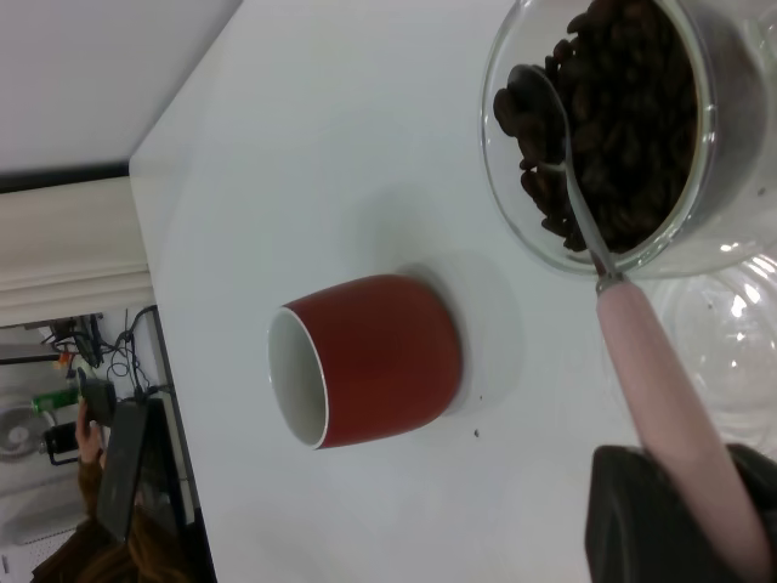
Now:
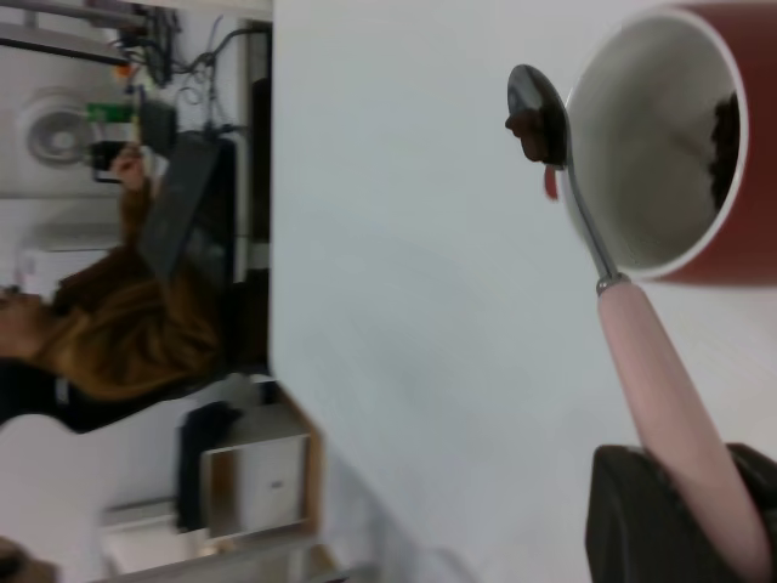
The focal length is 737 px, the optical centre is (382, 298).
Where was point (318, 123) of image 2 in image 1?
[202, 376]
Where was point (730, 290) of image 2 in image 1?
[421, 435]
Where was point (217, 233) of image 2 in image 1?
[162, 483]
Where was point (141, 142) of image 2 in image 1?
[88, 419]
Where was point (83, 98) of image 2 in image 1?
[30, 392]
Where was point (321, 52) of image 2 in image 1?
[191, 325]
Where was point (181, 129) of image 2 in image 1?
[118, 399]
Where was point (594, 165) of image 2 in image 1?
[291, 390]
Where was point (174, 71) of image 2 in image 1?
[102, 351]
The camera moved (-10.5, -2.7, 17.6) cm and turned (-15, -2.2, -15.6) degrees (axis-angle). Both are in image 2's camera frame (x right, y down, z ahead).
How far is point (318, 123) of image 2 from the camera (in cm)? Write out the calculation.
Same point in image 1: (202, 376)
Lens distortion: small
Corrected for the turn = (202, 376) rotated by (15, 2.2, 15.6) degrees = (241, 136)
Parallax in x = 241 - 318 = -77 px
Pixels from centre = 241 - 382 = -141 px
Depth = (focal length * move right - pixels from centre * move ahead) / parallax = (737 * (-10.5) - (-141) * 17.6) / (-77) = (-7738.5 - (-2481.6)) / (-77) = -5256.9 / (-77) = 68.3 cm
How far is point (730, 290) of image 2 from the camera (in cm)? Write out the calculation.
Same point in image 1: (421, 435)
Lens distortion: small
Corrected for the turn = (421, 435) rotated by (15, 2.2, 15.6) degrees = (437, 252)
Parallax in x = 437 - 730 = -293 px
Pixels from centre = 437 - 382 = 55 px
Depth = (focal length * move right - pixels from centre * move ahead) / parallax = (737 * (-10.5) - 55 * 17.6) / (-293) = (-7738.5 - 968) / (-293) = -8706.5 / (-293) = 29.7 cm
